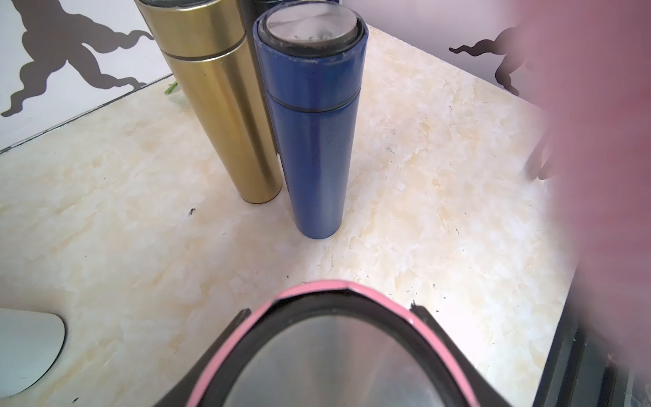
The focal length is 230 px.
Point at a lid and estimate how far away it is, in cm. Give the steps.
Pixel: (306, 28)
Endpoints: (258, 28), (362, 28)
Size in pixels = 362 - 258 = 104 px
Physical size: about 5.5 cm
Distance = focal length * physical size / size in pixels = 230 * 5.5 / 104 = 12.2 cm
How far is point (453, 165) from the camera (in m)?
0.366
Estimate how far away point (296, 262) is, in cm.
28.0
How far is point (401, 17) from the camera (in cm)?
59.7
